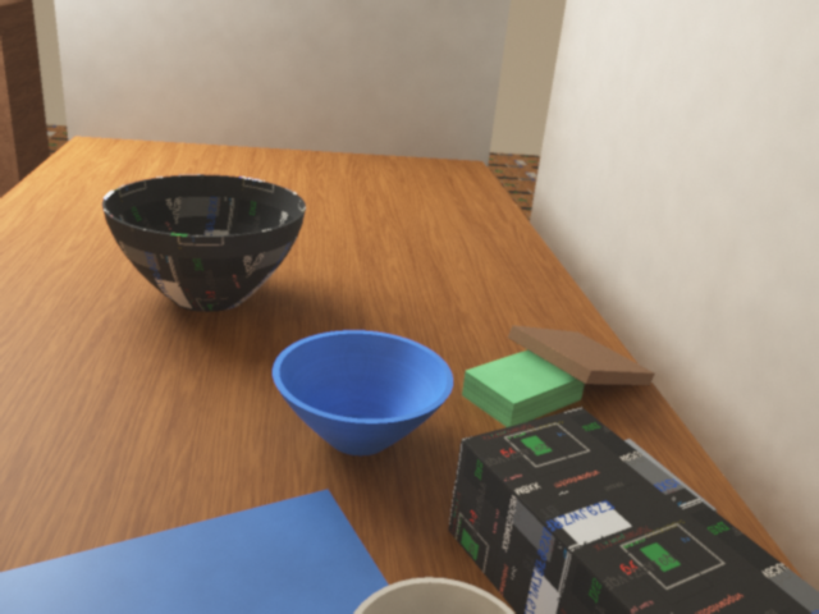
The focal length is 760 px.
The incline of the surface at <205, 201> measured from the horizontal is 69°.
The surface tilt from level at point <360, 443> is 52°.
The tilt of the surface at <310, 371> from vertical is 35°.
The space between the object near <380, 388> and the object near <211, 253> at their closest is 13.3cm.
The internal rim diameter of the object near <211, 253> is 19.4cm.
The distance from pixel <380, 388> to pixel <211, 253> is 20.6cm.
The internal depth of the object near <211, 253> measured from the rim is 10.0cm.
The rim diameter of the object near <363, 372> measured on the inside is 12.8cm.
